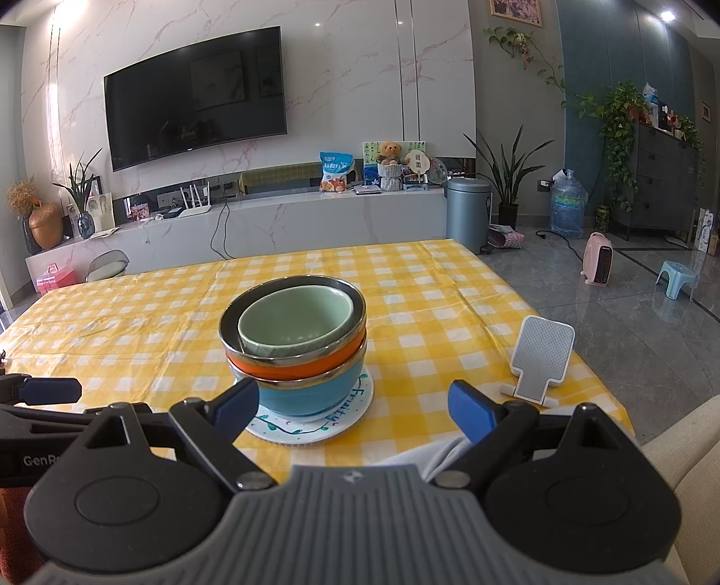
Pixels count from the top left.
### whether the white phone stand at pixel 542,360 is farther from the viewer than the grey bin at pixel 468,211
no

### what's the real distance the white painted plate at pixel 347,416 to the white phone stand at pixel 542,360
around 0.21 m

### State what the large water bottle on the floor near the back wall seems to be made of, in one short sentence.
It seems to be made of clear plastic.

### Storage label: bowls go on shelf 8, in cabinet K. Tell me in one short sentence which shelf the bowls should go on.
The bowls should go on shelf 8.

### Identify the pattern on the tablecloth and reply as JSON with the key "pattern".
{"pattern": "checkered"}

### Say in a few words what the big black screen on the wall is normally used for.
Watching shows and videos

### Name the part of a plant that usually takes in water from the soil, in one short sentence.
The roots usually take in water from the soil.

